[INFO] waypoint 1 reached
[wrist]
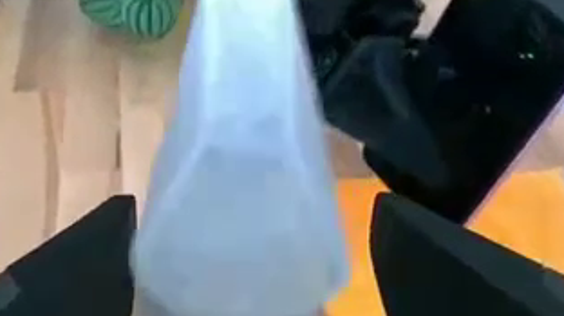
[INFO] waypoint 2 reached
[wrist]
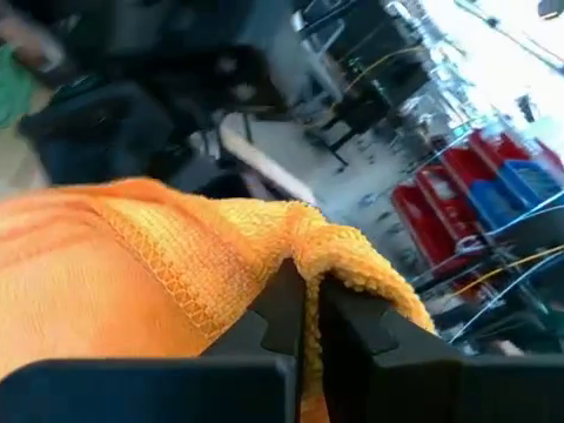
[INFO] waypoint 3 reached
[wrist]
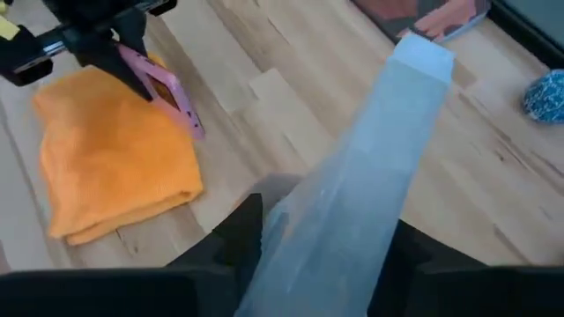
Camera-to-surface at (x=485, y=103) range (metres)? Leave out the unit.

0.381

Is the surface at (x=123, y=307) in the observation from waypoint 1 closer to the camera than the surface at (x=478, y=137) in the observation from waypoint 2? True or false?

true

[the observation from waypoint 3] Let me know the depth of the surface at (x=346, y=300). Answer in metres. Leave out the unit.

0.064

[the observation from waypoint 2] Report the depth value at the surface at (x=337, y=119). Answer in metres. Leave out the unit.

3.405

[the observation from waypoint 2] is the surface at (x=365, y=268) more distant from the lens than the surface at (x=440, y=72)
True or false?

false

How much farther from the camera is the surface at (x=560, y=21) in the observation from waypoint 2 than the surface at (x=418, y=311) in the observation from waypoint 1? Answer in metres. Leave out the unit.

3.081

